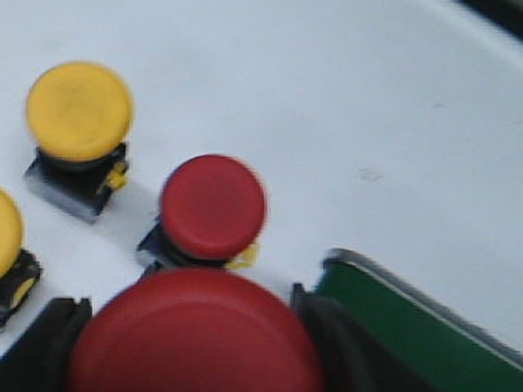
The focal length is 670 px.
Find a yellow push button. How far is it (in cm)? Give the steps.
Position in the image: (80, 109)
Endpoints: (26, 112), (131, 112)
Size in pixels = 131 - 26 = 105 px
Actual size ≈ 3.7 cm
Depth = focal length * actual size / size in pixels = 670 * 3.7 / 105 = 23.6 cm
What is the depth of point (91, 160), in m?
0.249
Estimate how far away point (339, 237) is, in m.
0.317
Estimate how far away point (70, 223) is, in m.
0.304
